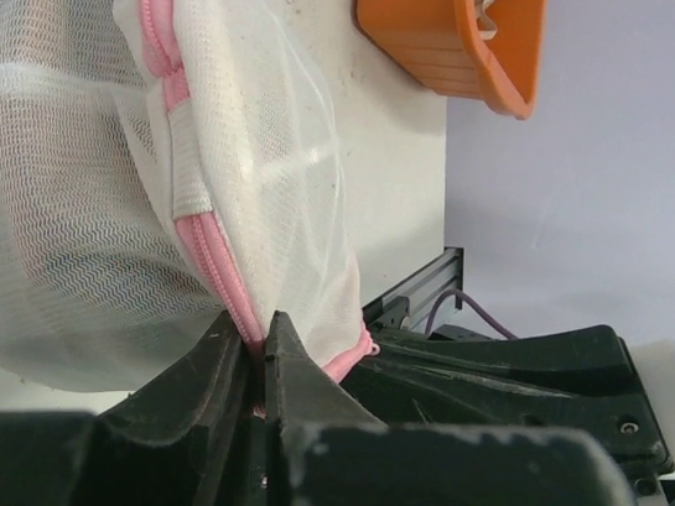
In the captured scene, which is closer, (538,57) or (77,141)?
(77,141)

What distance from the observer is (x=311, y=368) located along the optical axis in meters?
0.099

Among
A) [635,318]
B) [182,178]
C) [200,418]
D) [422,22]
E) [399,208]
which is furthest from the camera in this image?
[635,318]

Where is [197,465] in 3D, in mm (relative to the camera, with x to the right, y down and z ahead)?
(-16, 24, 60)

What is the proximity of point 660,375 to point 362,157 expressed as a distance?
316 mm

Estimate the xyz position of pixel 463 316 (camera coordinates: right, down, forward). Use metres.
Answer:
(0.182, 0.093, 0.809)

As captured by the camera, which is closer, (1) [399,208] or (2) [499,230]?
(1) [399,208]

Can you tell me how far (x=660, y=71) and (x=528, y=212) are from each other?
209 mm

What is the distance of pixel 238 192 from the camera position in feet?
0.378

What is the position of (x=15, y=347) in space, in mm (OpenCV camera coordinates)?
(-90, 26, 140)

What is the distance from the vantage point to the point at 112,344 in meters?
0.137

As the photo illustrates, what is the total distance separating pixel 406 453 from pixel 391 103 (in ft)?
1.774

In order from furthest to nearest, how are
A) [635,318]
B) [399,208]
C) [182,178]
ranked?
[635,318], [399,208], [182,178]

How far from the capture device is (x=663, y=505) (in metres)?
0.204

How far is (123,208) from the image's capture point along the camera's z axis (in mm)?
127

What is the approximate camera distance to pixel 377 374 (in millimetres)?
214

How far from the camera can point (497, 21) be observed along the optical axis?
0.619 meters

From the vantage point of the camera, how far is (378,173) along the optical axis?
0.535m

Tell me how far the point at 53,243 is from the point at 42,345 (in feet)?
0.114

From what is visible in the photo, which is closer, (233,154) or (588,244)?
(233,154)

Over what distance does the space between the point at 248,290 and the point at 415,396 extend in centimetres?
11.9

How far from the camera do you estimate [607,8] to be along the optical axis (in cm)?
64.6

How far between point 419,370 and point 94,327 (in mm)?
134
